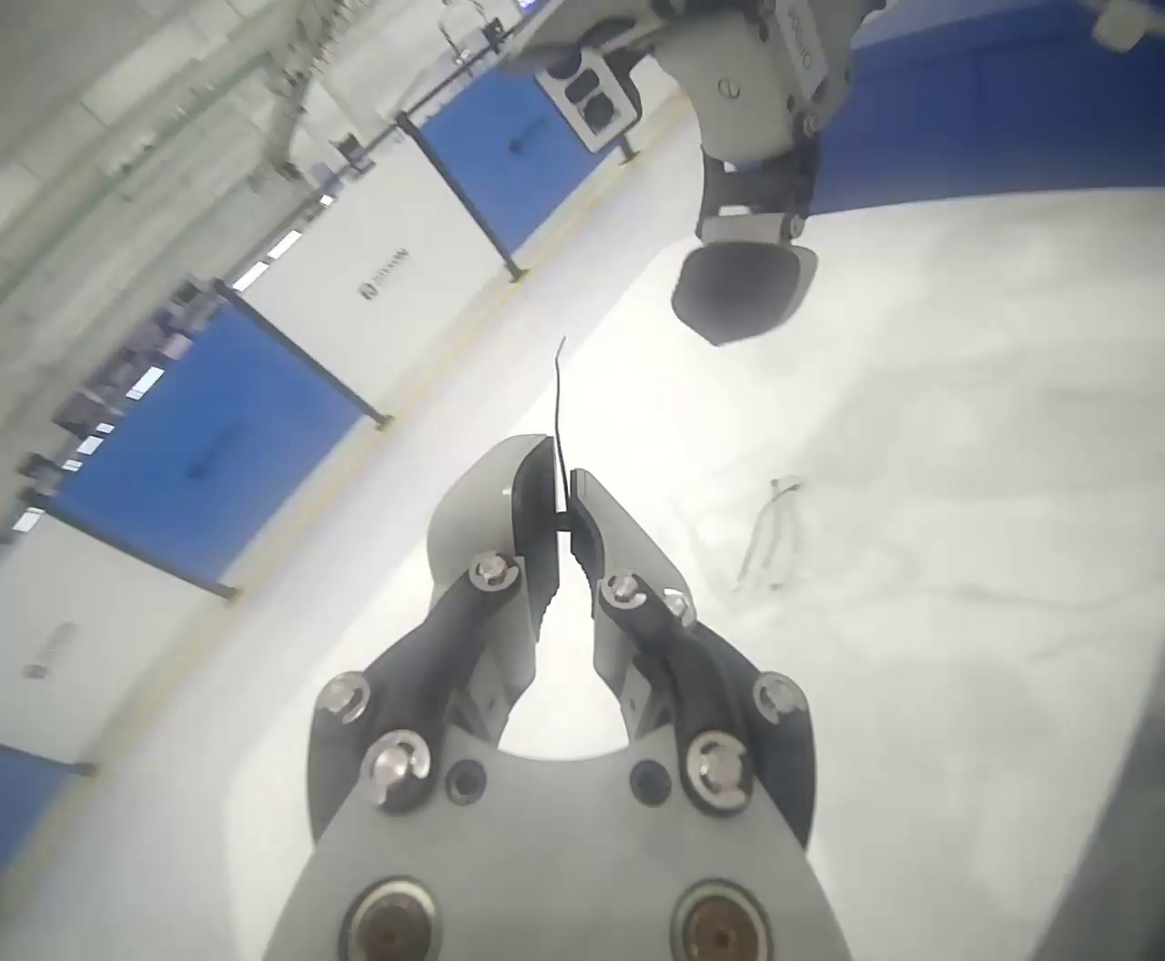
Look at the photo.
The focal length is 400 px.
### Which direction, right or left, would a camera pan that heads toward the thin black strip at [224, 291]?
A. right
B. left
B

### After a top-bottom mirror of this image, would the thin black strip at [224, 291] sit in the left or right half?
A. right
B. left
B

